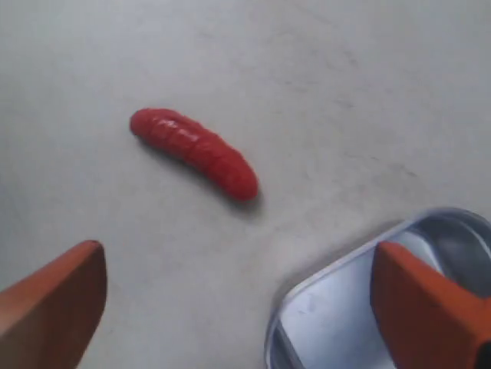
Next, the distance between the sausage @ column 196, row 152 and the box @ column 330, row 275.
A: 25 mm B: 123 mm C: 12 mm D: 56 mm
B: 123 mm
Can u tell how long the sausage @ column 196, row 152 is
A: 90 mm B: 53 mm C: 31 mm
A: 90 mm
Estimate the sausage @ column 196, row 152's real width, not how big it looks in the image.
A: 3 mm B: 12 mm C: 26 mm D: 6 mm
C: 26 mm
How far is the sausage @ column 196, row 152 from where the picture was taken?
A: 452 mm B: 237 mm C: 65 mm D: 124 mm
B: 237 mm
